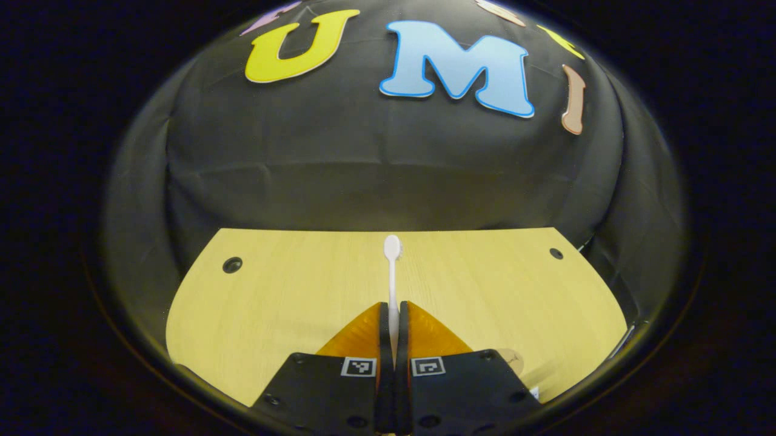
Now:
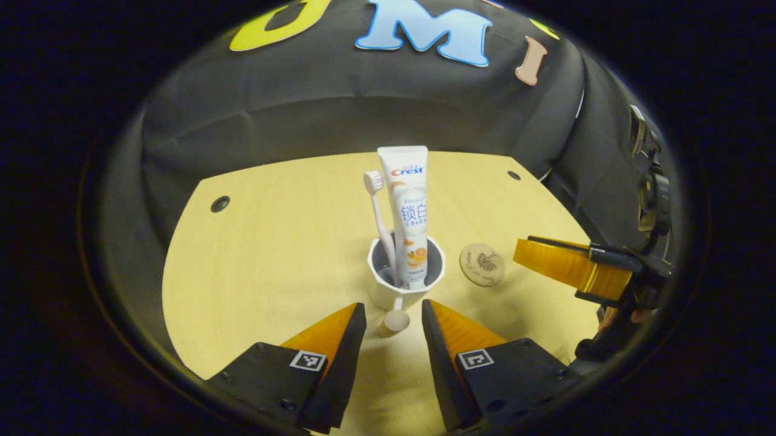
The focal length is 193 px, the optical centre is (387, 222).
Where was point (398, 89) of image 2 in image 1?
[431, 156]
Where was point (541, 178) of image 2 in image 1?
[581, 246]
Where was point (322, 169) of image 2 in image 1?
[340, 247]
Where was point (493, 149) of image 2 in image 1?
[535, 221]
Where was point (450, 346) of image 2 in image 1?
on the gripper
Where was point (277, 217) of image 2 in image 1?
[281, 301]
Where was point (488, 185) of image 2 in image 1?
[526, 273]
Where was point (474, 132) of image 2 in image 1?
[516, 203]
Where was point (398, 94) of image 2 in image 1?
[432, 161]
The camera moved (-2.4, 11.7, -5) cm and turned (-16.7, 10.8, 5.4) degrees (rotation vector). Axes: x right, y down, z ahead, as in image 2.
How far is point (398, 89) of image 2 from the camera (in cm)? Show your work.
Match in image 1: (431, 156)
Lens distortion: too large to triangulate
Depth ≈ 43.3 cm
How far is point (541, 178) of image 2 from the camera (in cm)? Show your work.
Match in image 1: (581, 246)
Lens distortion: too large to triangulate
Depth ≈ 80.7 cm
